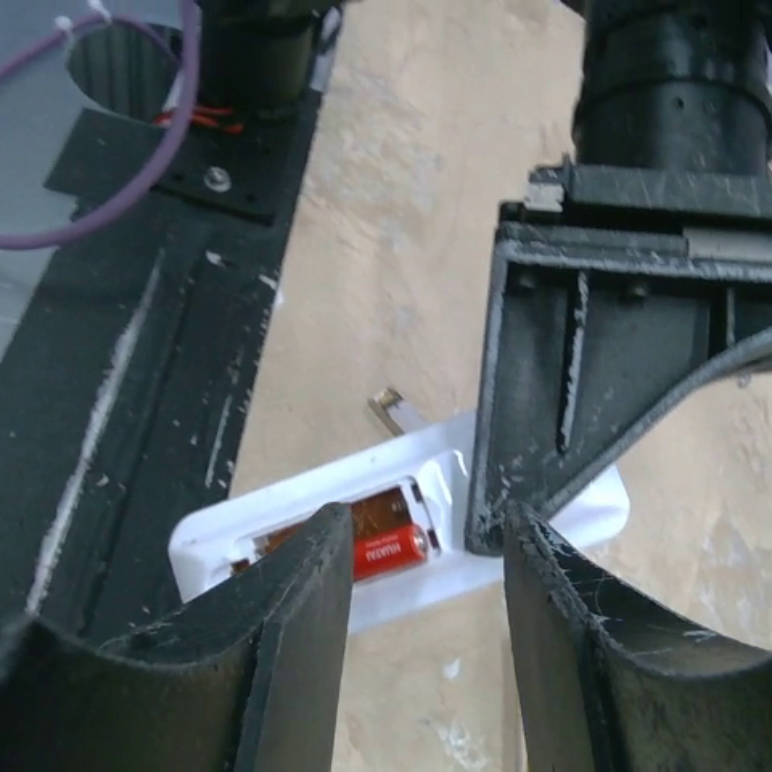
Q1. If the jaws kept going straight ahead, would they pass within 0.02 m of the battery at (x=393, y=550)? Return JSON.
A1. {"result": false}

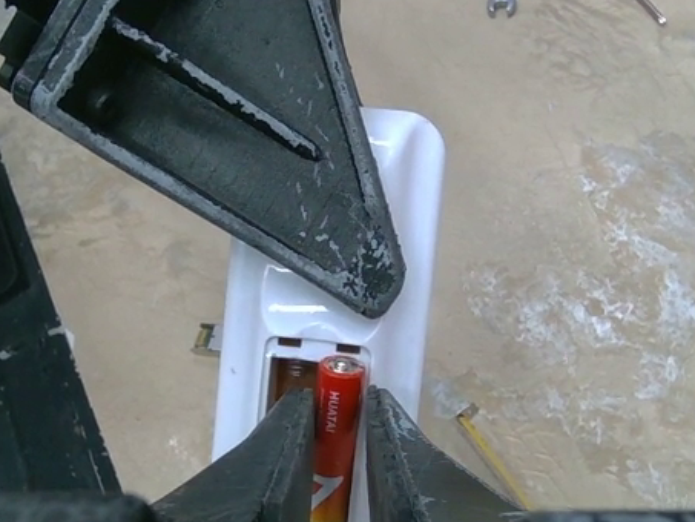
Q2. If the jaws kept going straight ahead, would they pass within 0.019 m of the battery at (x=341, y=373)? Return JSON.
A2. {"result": true}

